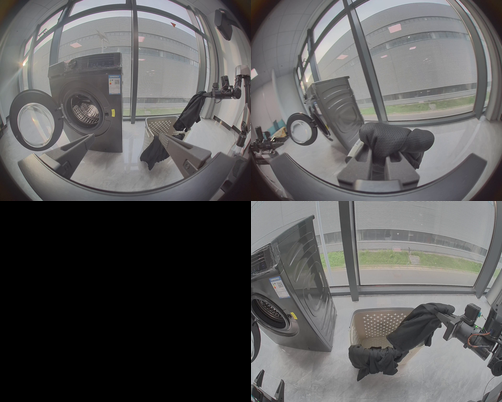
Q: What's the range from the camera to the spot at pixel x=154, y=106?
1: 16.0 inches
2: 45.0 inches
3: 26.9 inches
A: 2: 45.0 inches
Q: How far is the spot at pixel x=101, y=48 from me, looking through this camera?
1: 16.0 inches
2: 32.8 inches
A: 2: 32.8 inches
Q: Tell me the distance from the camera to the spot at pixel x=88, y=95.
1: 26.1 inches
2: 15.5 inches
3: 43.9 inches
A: 2: 15.5 inches
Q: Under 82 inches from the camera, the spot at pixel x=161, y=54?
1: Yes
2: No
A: 1: Yes
